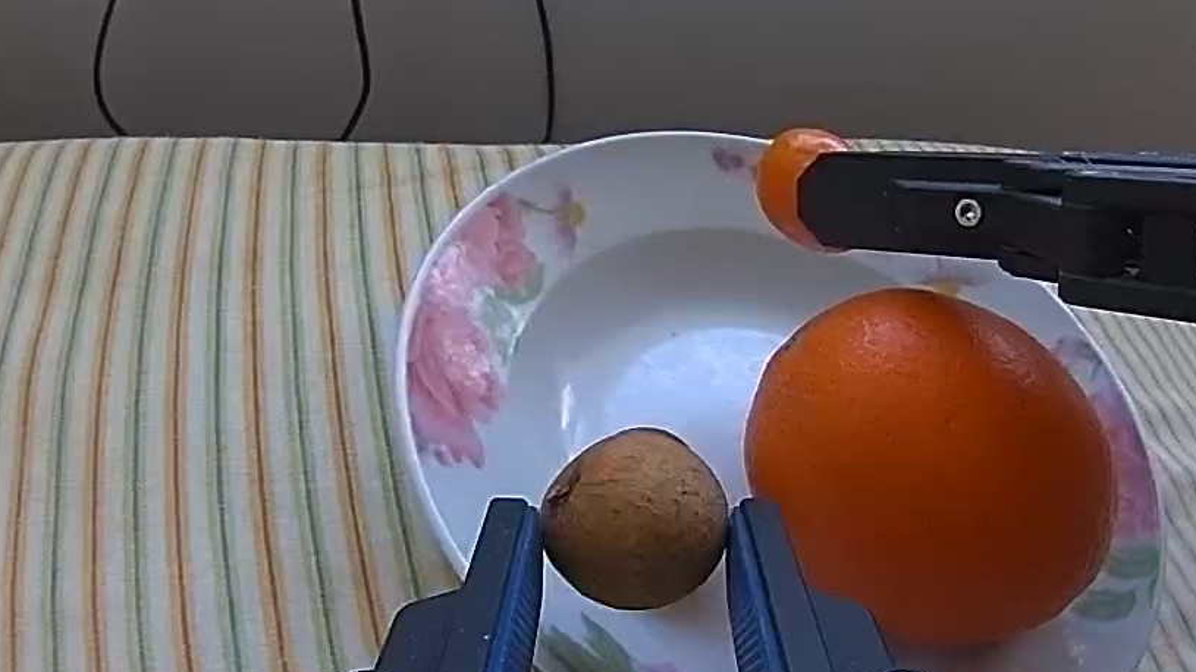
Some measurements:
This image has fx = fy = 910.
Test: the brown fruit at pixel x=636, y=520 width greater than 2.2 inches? Nope.
